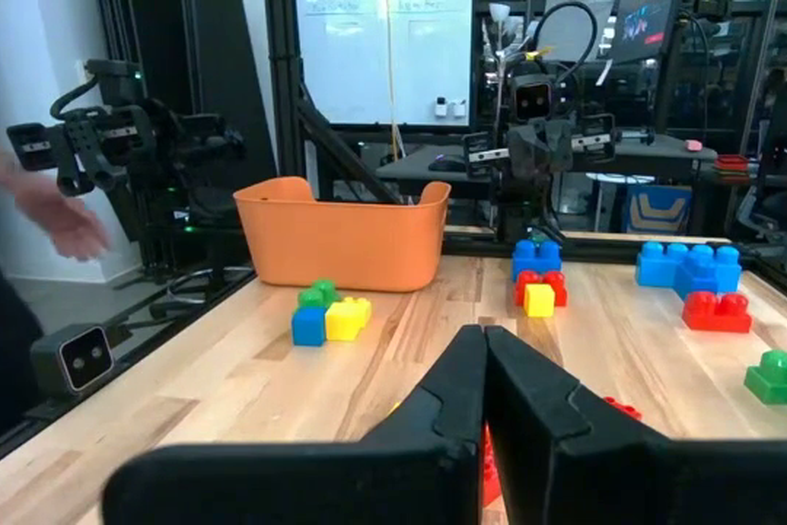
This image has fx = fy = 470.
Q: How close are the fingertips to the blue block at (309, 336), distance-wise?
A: 0.403 meters
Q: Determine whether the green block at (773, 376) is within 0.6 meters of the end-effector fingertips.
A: yes
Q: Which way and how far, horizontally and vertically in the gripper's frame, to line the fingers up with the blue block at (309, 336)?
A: left 0.148 meters and down 0.182 meters
